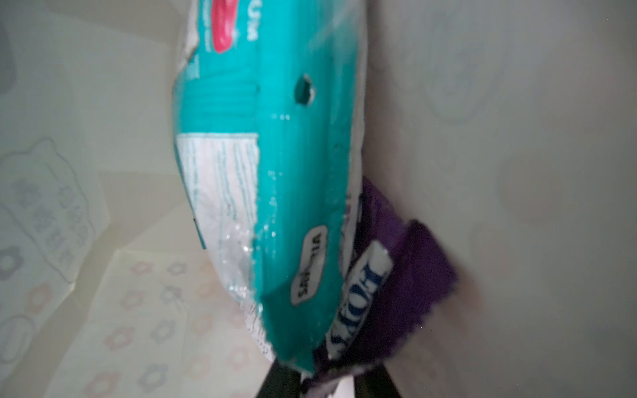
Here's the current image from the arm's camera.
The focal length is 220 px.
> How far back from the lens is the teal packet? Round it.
5 cm
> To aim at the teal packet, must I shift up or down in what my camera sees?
up
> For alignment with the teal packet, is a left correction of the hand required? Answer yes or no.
yes
